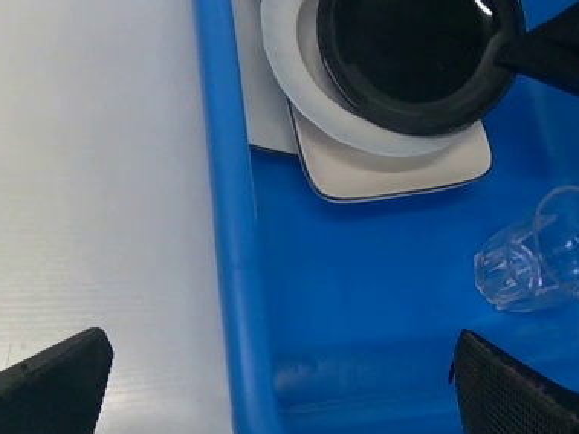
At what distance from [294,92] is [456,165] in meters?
0.13

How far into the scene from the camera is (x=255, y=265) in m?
0.28

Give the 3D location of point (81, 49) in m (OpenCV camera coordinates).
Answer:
(-0.152, -0.121, 0.453)

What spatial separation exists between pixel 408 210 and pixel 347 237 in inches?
2.39

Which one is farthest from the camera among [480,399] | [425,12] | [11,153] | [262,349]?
[425,12]

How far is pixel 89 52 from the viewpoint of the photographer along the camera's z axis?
1.489 feet

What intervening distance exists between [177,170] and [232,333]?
0.646ft

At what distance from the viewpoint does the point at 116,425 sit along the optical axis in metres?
0.37

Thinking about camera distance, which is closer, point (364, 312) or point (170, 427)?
point (170, 427)

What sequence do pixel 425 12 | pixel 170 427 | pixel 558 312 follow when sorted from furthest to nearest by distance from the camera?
1. pixel 558 312
2. pixel 425 12
3. pixel 170 427

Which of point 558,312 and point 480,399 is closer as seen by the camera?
point 480,399

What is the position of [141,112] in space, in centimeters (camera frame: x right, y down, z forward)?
(-10.8, -7.6, 44.9)

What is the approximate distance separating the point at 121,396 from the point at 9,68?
0.795 feet

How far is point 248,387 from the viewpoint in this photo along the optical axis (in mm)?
264

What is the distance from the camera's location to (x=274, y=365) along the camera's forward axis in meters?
0.41

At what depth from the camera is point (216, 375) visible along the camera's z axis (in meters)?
0.40

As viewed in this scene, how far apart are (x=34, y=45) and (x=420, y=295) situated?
33.9 cm

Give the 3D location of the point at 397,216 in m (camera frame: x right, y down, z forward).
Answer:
(0.086, 0.000, 0.479)

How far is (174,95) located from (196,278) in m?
0.14

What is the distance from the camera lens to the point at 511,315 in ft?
1.57

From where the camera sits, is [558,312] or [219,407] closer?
[219,407]

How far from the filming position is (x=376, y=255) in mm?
461

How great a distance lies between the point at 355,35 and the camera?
0.44 metres
